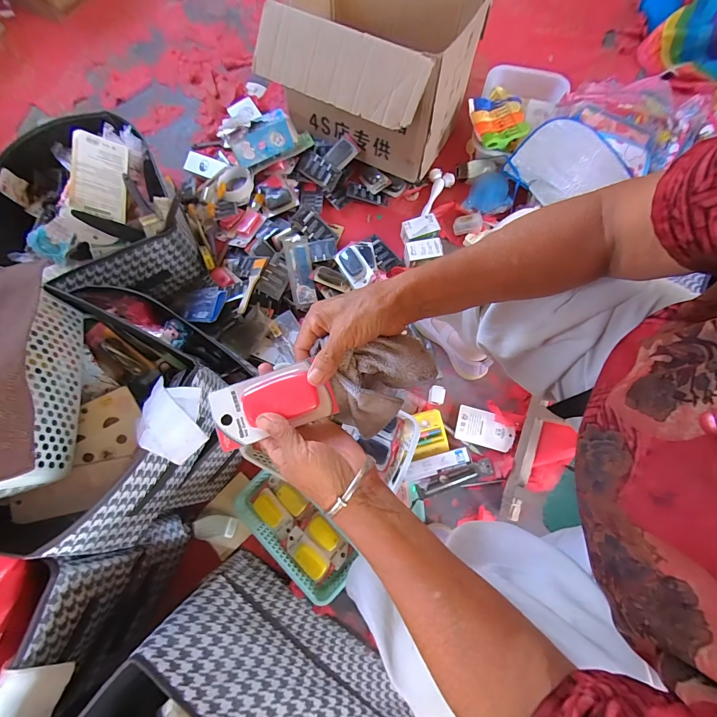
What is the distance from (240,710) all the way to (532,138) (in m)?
1.15

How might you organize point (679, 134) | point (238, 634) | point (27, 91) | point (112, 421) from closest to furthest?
point (238, 634)
point (112, 421)
point (679, 134)
point (27, 91)

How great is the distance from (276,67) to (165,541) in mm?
959

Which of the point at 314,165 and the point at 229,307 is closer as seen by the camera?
the point at 229,307

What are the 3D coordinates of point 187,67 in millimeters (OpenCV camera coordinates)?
(-511, -874, 1012)

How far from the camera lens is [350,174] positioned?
88.2 centimetres

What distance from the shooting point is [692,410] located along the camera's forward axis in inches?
7.21

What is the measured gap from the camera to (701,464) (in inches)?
6.90

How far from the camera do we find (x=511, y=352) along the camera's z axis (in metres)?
0.39

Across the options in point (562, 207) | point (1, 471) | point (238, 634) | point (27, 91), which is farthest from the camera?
point (27, 91)

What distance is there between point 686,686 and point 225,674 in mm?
447

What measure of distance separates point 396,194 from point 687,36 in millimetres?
955

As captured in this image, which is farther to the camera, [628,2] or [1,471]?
[628,2]

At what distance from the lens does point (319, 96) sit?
68.7 centimetres

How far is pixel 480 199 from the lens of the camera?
2.734ft

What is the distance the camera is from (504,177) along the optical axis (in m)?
0.81

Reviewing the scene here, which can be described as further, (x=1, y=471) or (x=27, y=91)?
(x=27, y=91)

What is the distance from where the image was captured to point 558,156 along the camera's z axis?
0.79 m

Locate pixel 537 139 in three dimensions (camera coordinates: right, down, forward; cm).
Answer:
(42.8, -52.3, 80.7)

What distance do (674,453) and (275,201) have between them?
2.910ft

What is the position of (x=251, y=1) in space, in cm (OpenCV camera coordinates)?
(-34.3, -114.1, 107.7)

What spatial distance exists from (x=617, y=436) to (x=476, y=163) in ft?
2.71

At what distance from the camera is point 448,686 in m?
0.23
